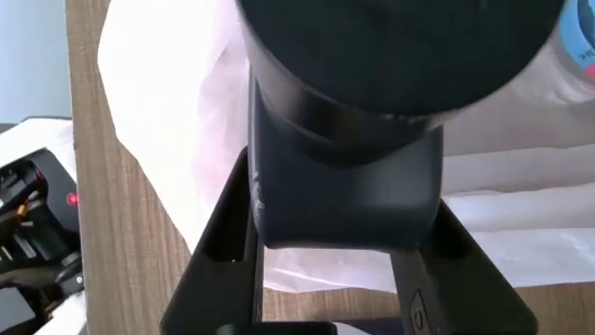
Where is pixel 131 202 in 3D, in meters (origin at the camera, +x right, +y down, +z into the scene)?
(-0.099, 0.021, 0.210)

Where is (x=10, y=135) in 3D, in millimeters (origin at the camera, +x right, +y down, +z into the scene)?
(-712, -79, 864)

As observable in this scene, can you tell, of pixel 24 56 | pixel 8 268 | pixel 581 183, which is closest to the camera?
pixel 581 183

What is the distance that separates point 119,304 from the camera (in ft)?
0.672

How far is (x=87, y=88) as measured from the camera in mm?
220

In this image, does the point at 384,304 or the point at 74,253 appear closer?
the point at 384,304

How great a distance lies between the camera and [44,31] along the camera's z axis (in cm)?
101.9

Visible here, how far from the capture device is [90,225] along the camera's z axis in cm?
21.3

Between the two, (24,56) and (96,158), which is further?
(24,56)

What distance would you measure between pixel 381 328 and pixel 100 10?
0.257 metres

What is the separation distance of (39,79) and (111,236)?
105.8cm

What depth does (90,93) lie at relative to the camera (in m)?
0.220

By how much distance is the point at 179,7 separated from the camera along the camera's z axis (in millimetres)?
156

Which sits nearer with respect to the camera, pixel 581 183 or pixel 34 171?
pixel 581 183

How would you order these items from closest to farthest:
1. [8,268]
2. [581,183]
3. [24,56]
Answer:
[581,183] < [8,268] < [24,56]

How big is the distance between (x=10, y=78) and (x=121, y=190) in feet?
3.685

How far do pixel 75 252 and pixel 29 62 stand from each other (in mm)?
605

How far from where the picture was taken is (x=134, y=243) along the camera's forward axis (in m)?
0.207

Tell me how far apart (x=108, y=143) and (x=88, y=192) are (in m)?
0.032

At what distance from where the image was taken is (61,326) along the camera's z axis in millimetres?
791

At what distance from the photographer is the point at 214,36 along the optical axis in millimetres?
159

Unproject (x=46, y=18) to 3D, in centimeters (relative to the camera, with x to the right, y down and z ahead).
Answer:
(-73.3, -43.6, 102.2)
